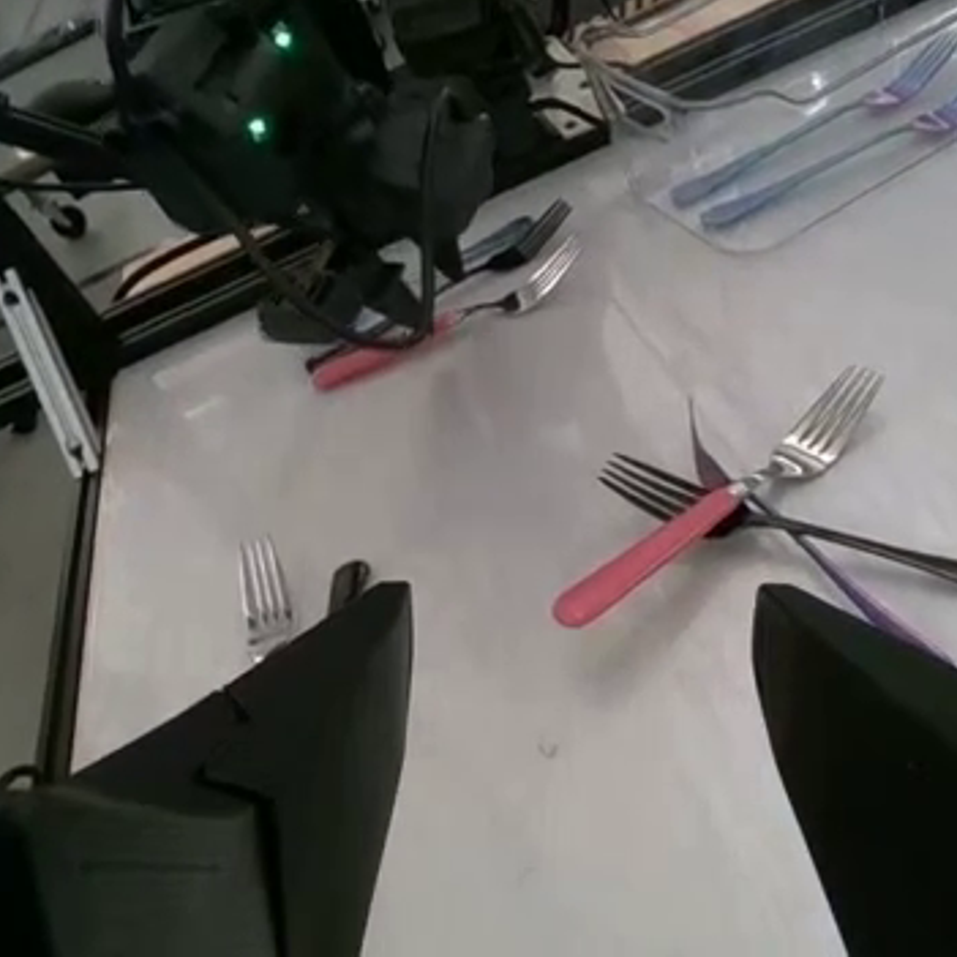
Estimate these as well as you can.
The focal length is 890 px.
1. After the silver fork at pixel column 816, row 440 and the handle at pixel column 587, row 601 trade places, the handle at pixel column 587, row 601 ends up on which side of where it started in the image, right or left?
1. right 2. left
1
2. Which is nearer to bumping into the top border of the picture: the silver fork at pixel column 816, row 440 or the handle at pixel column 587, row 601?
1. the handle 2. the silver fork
2
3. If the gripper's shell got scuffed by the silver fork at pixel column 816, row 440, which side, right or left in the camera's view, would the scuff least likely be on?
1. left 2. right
1
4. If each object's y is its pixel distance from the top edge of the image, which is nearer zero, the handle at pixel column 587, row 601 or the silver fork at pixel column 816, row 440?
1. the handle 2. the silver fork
2
